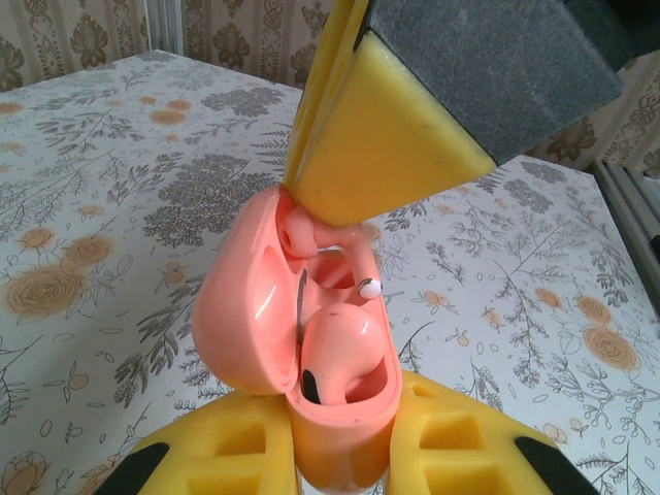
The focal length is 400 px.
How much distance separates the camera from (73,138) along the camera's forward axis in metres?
0.401

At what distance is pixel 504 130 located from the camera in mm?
76

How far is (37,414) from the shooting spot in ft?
0.648

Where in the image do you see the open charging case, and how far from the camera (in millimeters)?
(248, 309), 59 millimeters

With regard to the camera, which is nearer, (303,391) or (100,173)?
(303,391)

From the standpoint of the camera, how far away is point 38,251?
27.9 cm

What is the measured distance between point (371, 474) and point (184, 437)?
0.113 ft

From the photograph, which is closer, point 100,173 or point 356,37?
point 356,37

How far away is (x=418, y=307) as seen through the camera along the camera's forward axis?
0.301m

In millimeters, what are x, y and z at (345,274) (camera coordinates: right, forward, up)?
(3, 102, -7)

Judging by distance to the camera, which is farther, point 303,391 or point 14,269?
point 14,269

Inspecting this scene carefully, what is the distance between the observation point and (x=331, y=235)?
93 mm

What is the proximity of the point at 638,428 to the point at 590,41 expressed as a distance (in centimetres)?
27.4

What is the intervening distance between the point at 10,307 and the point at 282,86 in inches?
19.45

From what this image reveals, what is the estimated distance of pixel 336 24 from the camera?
108 mm

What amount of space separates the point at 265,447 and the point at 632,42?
0.108 metres

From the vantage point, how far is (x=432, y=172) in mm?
79

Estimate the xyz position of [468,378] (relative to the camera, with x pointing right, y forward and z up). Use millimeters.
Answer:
(87, 258, -85)
